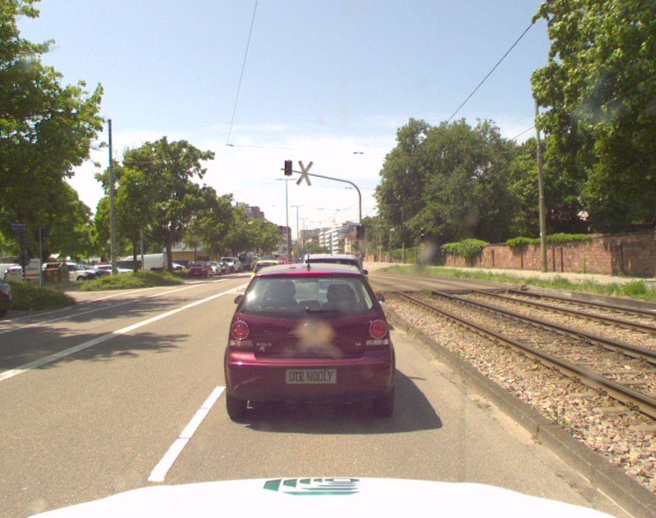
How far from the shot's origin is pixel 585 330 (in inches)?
465

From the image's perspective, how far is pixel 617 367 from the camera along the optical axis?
8293 mm

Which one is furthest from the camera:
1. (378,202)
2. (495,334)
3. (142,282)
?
(378,202)

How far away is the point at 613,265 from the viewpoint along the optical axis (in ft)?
97.1

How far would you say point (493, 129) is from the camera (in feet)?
232

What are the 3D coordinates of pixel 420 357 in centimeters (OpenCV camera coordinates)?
(142, 150, 925)

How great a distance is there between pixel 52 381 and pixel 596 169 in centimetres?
2344

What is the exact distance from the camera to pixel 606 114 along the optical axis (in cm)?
2191

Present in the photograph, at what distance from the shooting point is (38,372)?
26.2 feet

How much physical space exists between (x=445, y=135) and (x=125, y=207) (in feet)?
139

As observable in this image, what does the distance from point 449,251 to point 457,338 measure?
178ft

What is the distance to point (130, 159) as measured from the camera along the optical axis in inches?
1594

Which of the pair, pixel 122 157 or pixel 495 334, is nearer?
pixel 495 334

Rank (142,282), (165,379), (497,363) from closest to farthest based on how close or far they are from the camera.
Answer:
(165,379) < (497,363) < (142,282)

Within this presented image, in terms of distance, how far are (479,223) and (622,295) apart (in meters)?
56.6

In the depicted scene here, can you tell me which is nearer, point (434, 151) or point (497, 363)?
point (497, 363)

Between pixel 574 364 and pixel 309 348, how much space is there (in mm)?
4047

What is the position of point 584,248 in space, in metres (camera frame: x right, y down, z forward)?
(13.86, -0.60, 32.75)

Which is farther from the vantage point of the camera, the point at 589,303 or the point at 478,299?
the point at 478,299

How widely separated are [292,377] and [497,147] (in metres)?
70.4

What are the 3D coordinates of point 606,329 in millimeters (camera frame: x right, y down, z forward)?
(5522, 1379, 12008)

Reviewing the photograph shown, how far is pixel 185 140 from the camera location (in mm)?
49908

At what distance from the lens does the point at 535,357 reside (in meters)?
8.70
